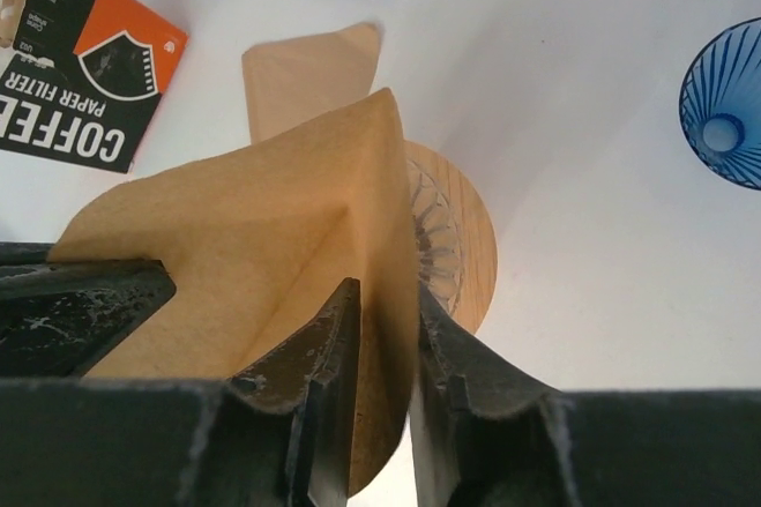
Q1. Tell me whether the brown cone-shaped paper coffee filter at (273,218) is left or right of the end effector.
A1. left

